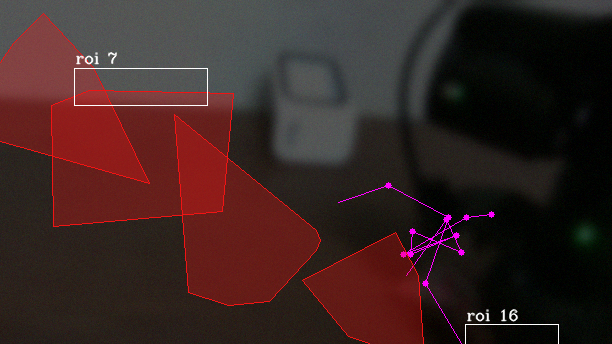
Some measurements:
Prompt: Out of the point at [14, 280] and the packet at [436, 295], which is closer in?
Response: The point at [14, 280].

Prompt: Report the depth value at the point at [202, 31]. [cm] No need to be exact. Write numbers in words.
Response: Fifty-six centimetres.

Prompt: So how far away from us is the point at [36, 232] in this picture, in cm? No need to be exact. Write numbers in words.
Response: Thirty-five centimetres.

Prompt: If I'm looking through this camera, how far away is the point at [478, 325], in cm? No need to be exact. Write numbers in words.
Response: Thirty-two centimetres.

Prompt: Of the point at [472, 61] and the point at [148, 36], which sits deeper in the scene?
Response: The point at [148, 36].

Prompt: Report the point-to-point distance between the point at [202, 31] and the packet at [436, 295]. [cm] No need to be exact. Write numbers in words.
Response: Thirty-nine centimetres.

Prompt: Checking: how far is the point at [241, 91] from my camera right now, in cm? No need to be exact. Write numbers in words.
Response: Sixty-one centimetres.

